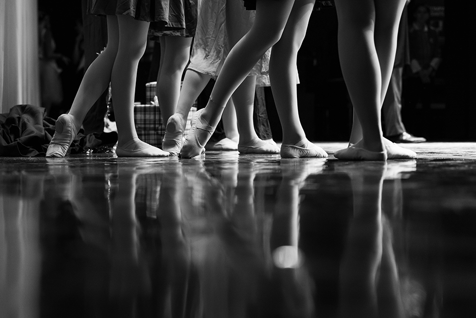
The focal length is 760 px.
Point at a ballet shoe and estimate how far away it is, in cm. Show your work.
Pixel: (360, 154)
Opposite edges: (334, 153), (386, 156)
Span in pixels = sqrt((386 - 334)**2 + (156 - 153)**2) = 52 px
Physical span ~ 18.0 cm
Depth = focal length * physical span / span in pixels = 760 * 18.0 / 52 = 263.1 cm
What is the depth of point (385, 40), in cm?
278.7
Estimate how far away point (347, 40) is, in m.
2.626
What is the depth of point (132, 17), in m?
3.069
